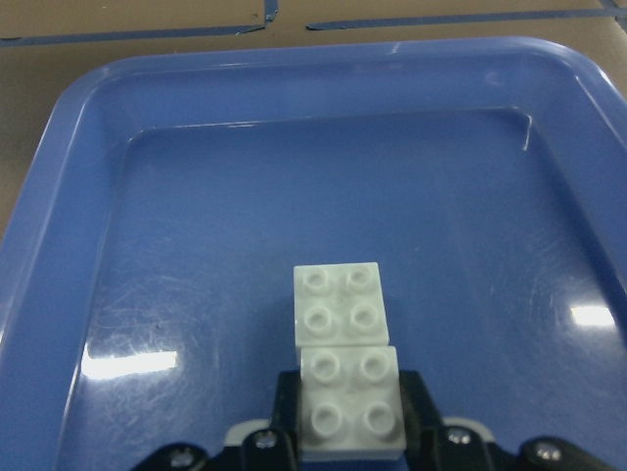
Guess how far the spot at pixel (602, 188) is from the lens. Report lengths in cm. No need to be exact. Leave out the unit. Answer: 20
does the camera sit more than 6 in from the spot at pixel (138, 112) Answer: Yes
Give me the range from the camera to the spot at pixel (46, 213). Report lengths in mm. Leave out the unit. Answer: 176
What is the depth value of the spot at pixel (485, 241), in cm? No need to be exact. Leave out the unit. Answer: 20
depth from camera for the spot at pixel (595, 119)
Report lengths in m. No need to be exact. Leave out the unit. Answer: 0.21
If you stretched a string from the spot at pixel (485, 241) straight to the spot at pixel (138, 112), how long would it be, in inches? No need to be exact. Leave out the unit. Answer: 7
